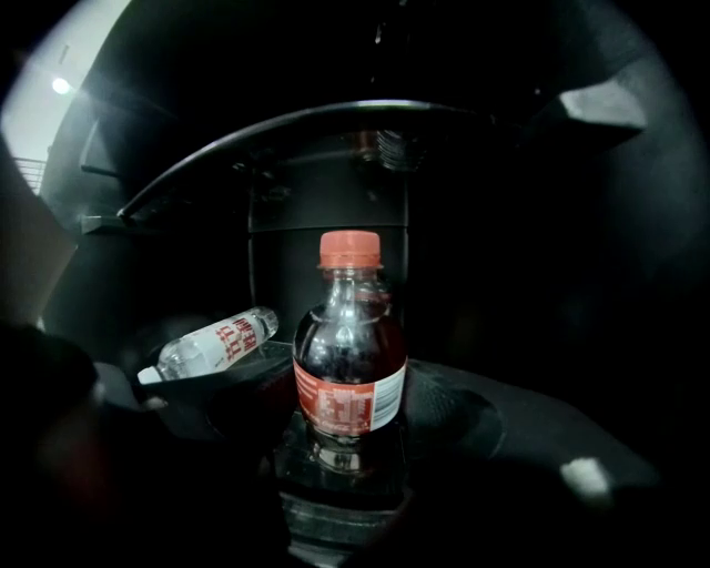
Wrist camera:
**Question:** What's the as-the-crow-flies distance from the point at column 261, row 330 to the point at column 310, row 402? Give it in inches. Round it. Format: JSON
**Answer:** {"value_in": 10}

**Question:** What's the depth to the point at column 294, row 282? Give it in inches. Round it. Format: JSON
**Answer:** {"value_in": 12}

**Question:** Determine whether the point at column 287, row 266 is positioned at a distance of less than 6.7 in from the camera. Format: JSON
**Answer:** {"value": false}

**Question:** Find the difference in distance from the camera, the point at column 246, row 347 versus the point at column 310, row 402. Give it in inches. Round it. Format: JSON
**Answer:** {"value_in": 6}

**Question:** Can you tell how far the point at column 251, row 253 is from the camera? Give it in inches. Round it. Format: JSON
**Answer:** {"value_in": 12}

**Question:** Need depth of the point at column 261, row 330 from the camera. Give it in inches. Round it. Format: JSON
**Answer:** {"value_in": 11}

